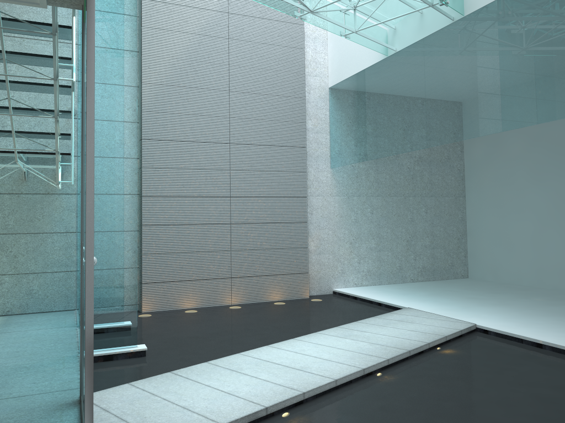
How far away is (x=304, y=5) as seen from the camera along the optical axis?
4109mm

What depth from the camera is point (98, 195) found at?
3.48 m

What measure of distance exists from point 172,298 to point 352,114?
3.00 metres

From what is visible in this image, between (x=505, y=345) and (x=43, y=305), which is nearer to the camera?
(x=505, y=345)

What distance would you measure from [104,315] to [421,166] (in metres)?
4.99

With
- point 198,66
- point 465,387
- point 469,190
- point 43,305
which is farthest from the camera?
point 469,190

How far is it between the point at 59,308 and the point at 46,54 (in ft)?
8.69

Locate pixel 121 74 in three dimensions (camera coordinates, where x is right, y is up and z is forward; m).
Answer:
(-1.18, 0.88, 3.59)

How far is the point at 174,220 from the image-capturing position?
5389 mm

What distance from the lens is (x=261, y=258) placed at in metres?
5.77

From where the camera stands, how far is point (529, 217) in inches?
248

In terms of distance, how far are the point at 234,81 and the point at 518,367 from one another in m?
4.15

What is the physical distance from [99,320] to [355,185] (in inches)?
157

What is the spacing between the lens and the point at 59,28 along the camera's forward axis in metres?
3.32

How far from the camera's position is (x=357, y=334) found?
12.5 ft

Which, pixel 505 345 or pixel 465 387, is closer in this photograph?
pixel 465 387

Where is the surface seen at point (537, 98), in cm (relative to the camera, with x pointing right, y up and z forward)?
(187, 70, 359)

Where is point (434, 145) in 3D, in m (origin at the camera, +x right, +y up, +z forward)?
(1.43, 0.47, 4.60)

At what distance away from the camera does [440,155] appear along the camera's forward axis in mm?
7167

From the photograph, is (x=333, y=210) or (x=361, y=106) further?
(x=333, y=210)

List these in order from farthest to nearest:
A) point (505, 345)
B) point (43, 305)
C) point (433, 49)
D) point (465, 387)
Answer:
point (43, 305) > point (433, 49) > point (505, 345) > point (465, 387)

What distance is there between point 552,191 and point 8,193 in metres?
6.17

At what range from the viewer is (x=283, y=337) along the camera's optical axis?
3.98 meters
